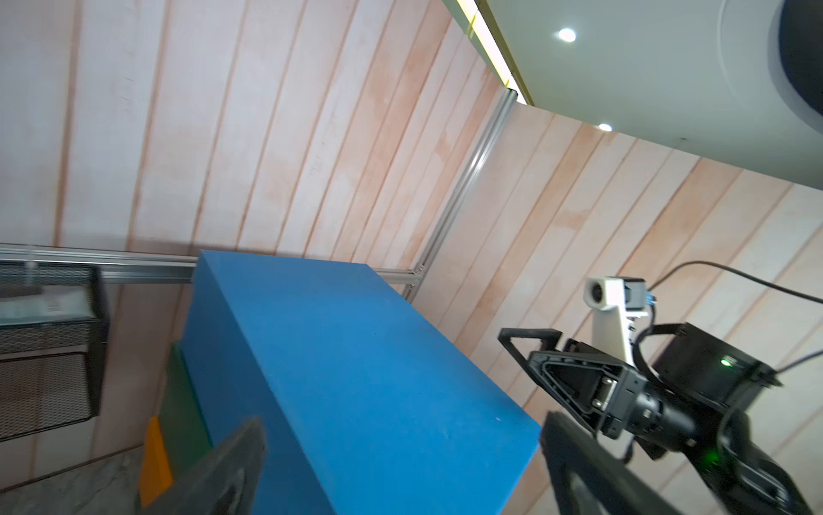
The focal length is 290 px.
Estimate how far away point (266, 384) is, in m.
0.207
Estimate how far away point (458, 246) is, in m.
0.890
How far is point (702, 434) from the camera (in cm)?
28.2
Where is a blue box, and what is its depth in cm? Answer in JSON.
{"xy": [395, 431], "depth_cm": 21.8}
